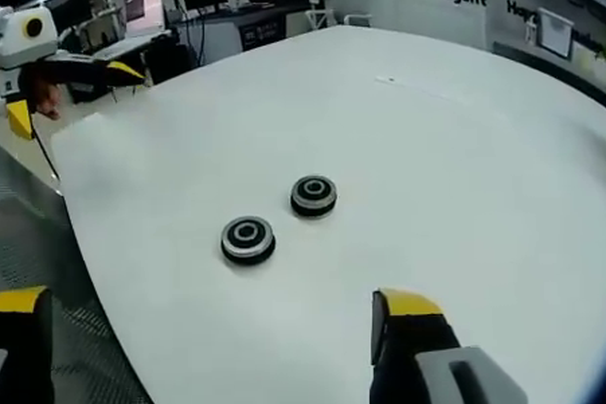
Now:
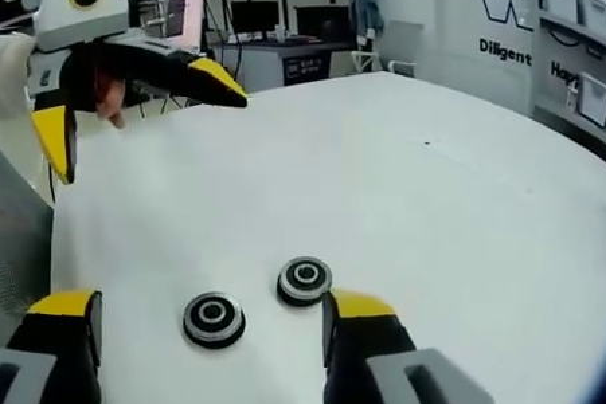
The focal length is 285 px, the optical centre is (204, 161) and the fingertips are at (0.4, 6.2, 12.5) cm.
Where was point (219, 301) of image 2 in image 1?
[250, 222]
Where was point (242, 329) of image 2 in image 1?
[274, 242]
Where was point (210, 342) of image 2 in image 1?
[249, 258]
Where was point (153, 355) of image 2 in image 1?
[201, 282]
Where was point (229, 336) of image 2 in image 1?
[264, 250]
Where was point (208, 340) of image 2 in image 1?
[247, 256]
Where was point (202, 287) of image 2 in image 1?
[230, 216]
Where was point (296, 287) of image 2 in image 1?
[307, 199]
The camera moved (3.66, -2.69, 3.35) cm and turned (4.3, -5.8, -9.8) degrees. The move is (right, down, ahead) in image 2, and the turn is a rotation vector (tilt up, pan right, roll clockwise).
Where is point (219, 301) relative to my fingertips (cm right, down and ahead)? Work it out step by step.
In image 1: (250, 222)
Lens distortion: too large to triangulate
Estimated depth ≈ 18.7 cm
Right of the camera ≈ 1.1 cm
Down from the camera ≈ 10.0 cm
From the fingertips = (right, down, depth) - fingertips = (1.1, 10.0, 18.7) - (0.4, 6.2, 12.5) = (0.7, 3.8, 6.2) cm
Would closing now pinch that exact spot? no
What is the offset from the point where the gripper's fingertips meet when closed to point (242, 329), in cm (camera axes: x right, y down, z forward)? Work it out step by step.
In image 1: (274, 242)
Lens distortion: too large to triangulate
Estimated depth ≈ 17.5 cm
Right of the camera ≈ 2.7 cm
Down from the camera ≈ 11.9 cm
From the fingertips = (right, down, depth) - fingertips = (2.7, 11.9, 17.5) - (0.4, 6.2, 12.5) = (2.3, 5.7, 5.0) cm
Would closing now pinch that exact spot? no
